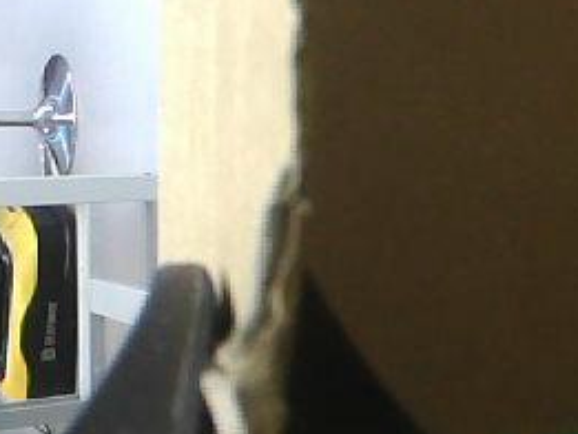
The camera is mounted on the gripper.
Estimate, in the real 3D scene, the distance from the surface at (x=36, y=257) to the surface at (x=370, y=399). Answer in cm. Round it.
243
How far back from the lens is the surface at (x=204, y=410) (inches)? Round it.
4
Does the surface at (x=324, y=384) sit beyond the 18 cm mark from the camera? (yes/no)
No.
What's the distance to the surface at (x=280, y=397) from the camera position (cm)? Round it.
9
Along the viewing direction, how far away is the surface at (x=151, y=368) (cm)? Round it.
10
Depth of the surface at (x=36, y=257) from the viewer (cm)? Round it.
245
